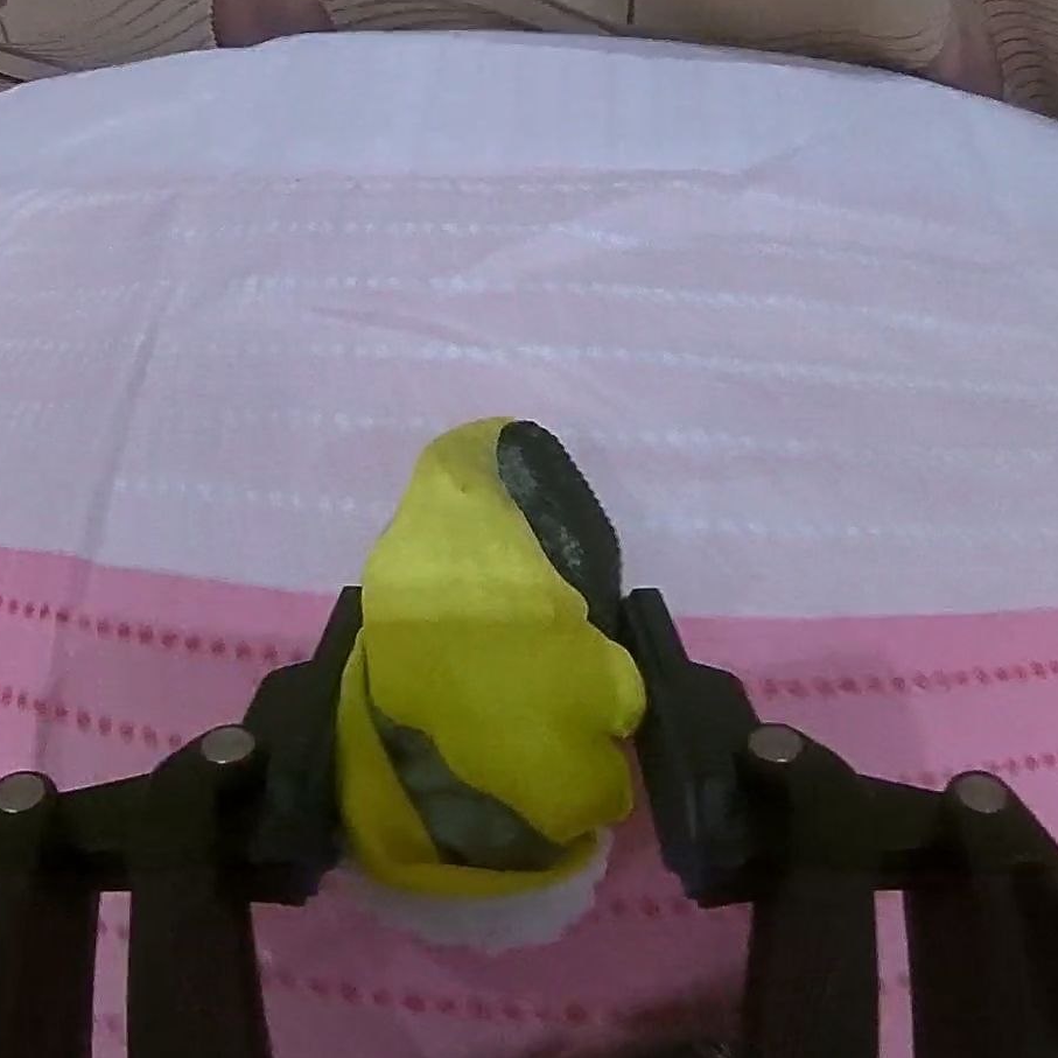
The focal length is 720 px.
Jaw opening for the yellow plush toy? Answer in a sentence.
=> In reality, the yellow plush toy is 3.8cm wide.
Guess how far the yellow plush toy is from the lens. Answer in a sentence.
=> From the viewpoint of this photo, the yellow plush toy is 8.5cm away.
